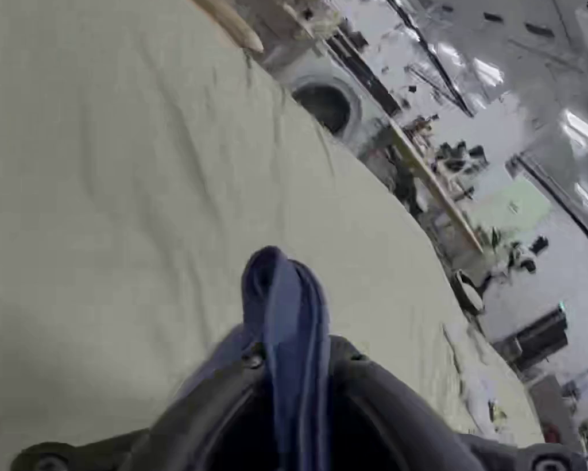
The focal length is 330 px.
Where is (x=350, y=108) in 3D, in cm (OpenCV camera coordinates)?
(30.2, -66.8, 162.7)

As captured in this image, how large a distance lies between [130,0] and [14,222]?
543 mm

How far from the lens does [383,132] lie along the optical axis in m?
1.755

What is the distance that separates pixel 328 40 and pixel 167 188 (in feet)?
4.582

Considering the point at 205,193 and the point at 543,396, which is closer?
the point at 205,193

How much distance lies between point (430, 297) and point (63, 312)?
0.962 metres

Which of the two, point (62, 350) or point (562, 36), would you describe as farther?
point (562, 36)

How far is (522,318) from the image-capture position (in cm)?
427.1

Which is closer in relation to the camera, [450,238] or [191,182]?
[191,182]

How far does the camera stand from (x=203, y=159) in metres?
0.420

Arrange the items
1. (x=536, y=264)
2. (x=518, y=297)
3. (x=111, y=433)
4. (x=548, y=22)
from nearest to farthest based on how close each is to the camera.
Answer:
(x=111, y=433)
(x=536, y=264)
(x=518, y=297)
(x=548, y=22)

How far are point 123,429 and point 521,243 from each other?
4.985 metres

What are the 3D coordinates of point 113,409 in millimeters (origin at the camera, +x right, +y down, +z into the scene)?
(-123, 124, 186)

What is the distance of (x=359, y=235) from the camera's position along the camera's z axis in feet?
2.455

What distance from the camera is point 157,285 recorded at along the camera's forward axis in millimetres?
272

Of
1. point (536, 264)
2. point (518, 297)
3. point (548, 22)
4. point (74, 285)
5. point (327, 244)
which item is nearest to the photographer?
point (74, 285)

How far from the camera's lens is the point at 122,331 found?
8.80 inches

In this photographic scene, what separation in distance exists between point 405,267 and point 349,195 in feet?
0.863

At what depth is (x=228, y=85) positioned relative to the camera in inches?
24.84

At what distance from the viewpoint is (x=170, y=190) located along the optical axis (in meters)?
0.342

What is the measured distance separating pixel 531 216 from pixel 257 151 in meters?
5.493

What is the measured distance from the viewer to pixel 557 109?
5581 millimetres

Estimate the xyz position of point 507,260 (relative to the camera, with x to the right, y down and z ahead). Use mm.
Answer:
(2779, 398, 3711)
